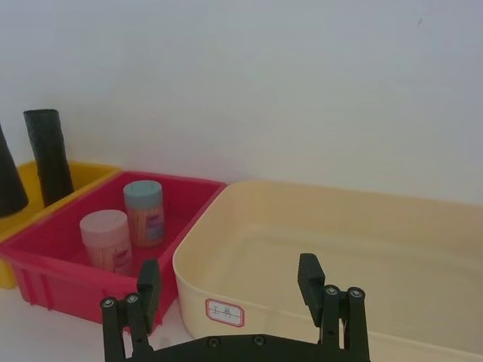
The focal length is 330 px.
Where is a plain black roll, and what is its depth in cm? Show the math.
Position in the image: (50, 155)
Edge pixels: (35, 159), (64, 152)
Size in the image = √((64 − 35)² + (159 − 152)²) = 30 px
Physical size ≈ 4.1 cm
Depth = focal length × physical size / size in the image = 330 × 4.1 / 30 = 45.1 cm
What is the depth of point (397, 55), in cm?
37.1
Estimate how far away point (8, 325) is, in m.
0.331
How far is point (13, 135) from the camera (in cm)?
59.6
